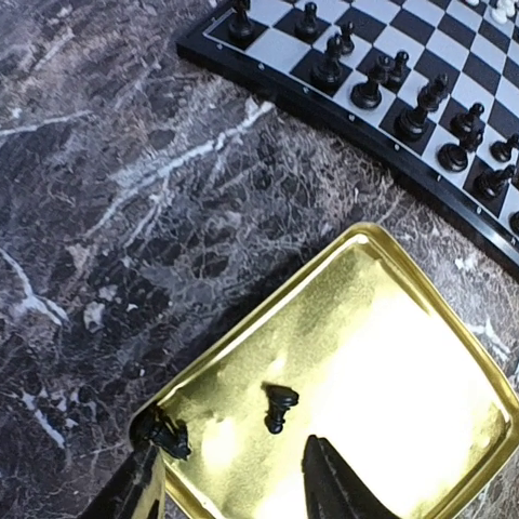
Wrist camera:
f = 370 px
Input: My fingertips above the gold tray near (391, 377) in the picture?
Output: no
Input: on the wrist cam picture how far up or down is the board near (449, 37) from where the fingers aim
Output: 6.2 inches up
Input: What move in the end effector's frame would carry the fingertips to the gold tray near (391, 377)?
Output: 3.5 inches to the right; 1.8 inches down; 3.1 inches forward
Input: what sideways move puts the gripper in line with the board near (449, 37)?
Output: 6.7 inches to the right
